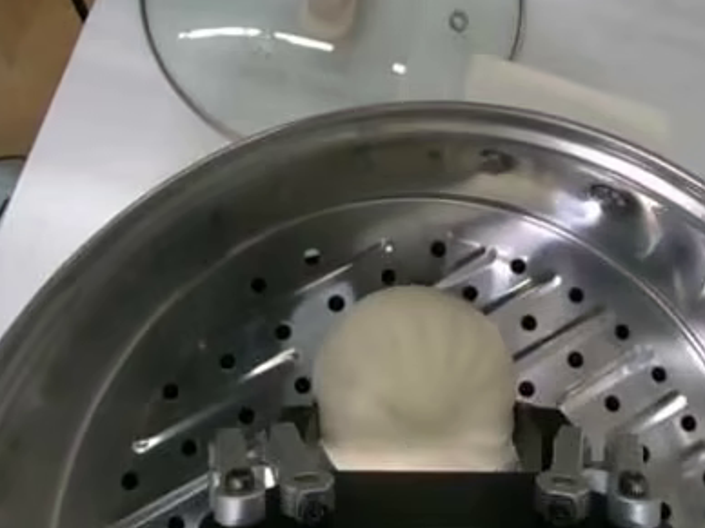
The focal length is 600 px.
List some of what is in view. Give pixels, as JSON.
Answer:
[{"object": "glass lid", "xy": [418, 29]}]

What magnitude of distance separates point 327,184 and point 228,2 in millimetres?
288

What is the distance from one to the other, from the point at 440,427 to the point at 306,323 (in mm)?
68

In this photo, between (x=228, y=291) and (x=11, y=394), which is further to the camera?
(x=228, y=291)

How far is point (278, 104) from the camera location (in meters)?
0.429

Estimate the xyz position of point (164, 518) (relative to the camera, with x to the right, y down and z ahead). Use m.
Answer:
(-0.072, 0.097, 0.229)

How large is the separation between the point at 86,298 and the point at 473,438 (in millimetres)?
142

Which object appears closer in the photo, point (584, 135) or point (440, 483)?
point (440, 483)

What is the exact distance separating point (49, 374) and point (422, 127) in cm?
14.2

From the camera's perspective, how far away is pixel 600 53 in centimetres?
44.4

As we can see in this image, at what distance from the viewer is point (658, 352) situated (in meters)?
0.237

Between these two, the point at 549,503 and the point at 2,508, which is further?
the point at 2,508

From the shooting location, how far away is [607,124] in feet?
0.721

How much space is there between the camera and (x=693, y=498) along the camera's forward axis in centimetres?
22.7

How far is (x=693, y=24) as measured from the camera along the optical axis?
0.452 metres

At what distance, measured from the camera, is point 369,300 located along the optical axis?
239 mm

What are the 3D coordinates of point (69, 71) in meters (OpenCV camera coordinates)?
(-0.202, -0.138, 0.440)

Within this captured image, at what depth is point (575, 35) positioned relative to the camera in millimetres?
448
